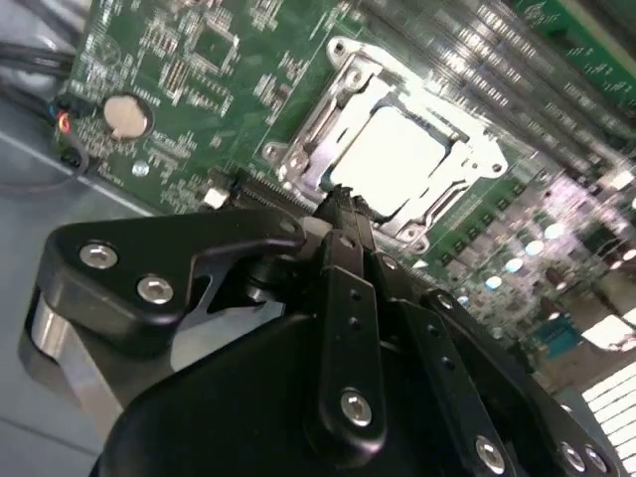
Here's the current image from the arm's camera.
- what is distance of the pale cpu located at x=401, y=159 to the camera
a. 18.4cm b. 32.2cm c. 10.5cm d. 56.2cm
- a
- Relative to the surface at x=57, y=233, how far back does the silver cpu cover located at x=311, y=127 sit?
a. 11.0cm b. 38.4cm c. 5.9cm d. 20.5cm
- a
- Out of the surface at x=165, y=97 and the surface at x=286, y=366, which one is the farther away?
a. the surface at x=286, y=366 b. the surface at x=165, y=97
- b
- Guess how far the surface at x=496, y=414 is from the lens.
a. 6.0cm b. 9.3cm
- b
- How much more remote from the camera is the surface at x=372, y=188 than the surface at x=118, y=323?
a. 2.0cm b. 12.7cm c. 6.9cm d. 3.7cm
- b
